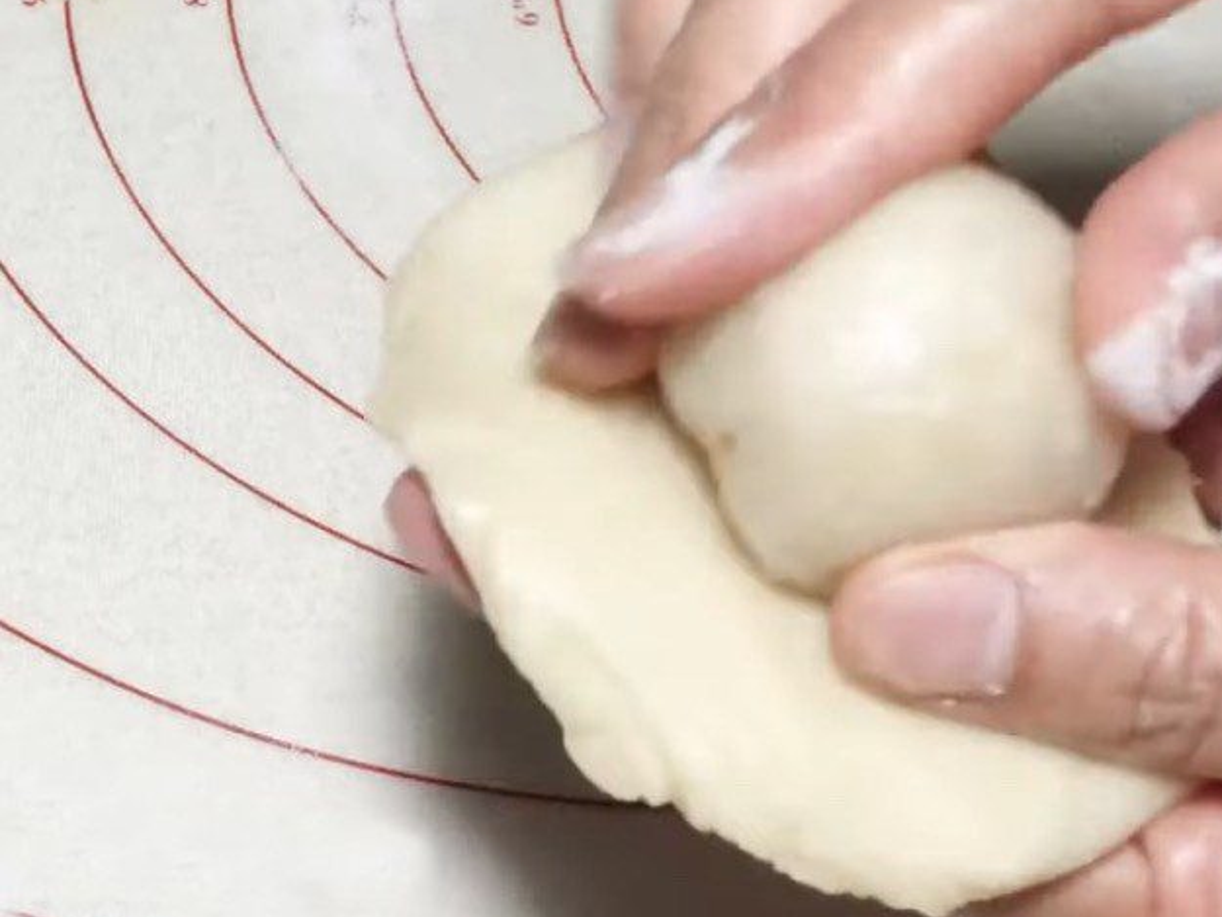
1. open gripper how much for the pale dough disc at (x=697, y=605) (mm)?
Roughly 90 mm
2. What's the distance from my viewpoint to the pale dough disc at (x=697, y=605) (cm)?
Roughly 32.0 cm
